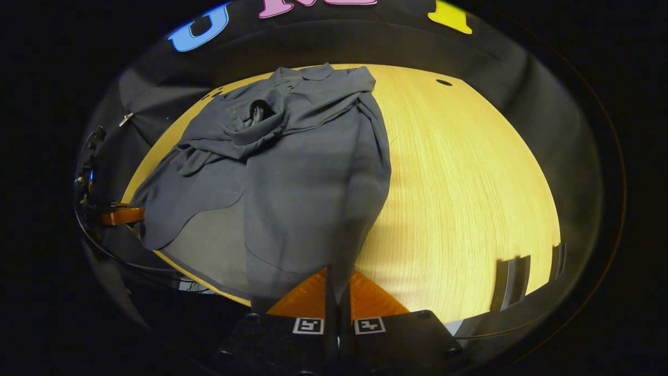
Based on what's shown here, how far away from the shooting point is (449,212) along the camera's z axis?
0.157 metres

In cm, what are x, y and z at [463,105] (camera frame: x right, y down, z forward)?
(30.8, -22.9, 29.3)

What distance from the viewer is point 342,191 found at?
18.5 cm

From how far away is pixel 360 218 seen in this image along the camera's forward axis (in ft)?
0.535

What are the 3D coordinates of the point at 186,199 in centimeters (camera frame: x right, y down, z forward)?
(-23.2, 1.7, 20.6)

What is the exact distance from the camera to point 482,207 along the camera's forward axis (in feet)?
0.501

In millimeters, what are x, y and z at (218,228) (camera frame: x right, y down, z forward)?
(-139, 54, 174)

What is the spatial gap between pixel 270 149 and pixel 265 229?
0.129 metres

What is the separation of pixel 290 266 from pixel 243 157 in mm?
182

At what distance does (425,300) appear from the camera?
0.358ft

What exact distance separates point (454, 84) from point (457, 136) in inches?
14.97

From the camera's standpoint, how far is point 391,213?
16.5 centimetres

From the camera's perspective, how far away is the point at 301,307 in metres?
0.080

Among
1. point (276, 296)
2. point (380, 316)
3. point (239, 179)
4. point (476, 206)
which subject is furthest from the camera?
point (239, 179)

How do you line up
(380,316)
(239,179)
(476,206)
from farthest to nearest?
(239,179)
(476,206)
(380,316)

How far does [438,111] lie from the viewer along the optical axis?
0.271 meters

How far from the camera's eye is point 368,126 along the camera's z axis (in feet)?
0.792

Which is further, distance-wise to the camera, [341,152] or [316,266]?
[341,152]

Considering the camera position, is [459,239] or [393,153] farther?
[393,153]

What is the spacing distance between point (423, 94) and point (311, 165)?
34.6 cm

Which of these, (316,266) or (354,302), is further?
(316,266)

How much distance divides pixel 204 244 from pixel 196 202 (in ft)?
0.266

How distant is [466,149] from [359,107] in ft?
0.619
